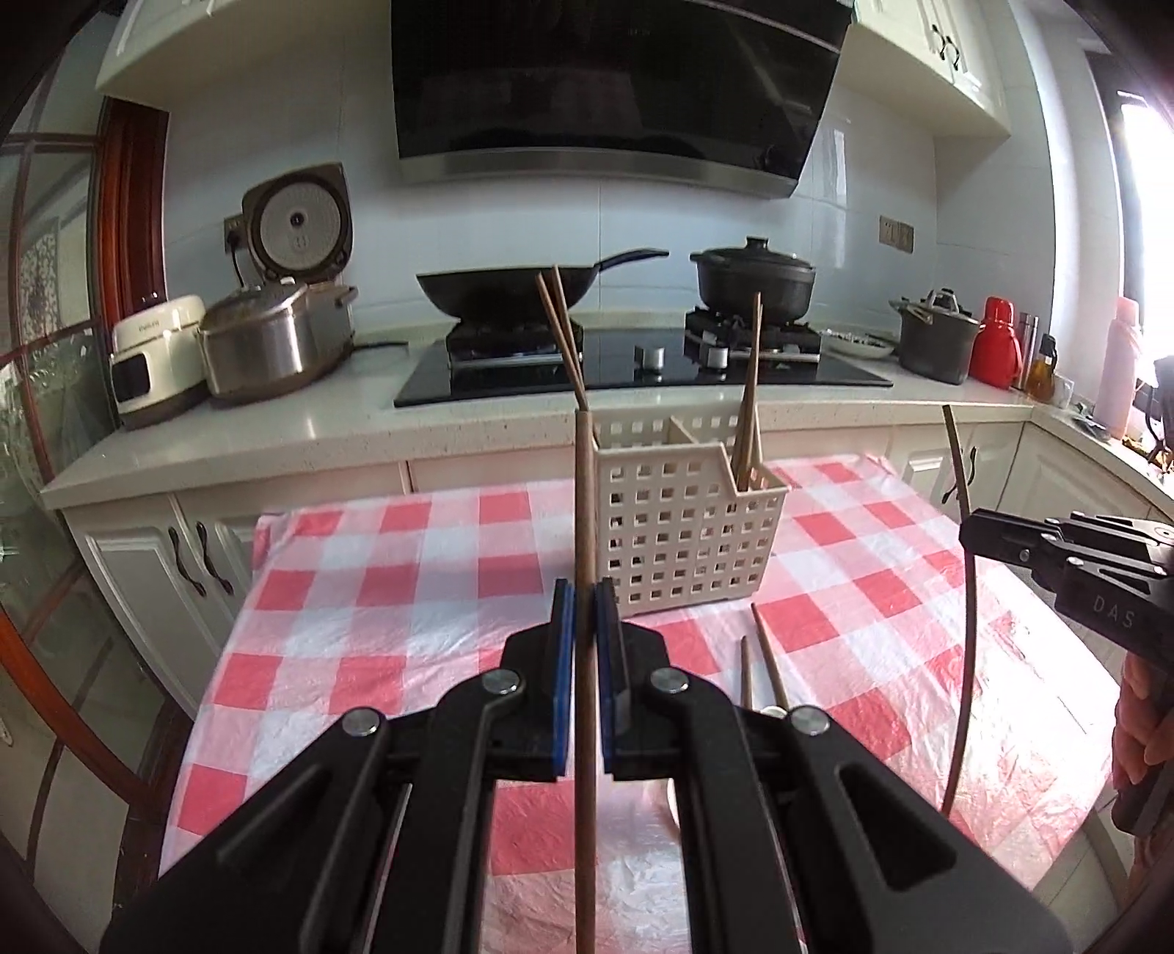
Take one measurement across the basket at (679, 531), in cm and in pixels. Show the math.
Physical size ≈ 15.9 cm
Edge pixels: (687, 406), (695, 603)
Size in the image = √((695 - 687)² + (603 - 406)²) = 197 px
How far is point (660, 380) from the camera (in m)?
0.598
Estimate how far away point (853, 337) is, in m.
1.000
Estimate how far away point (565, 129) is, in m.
0.705
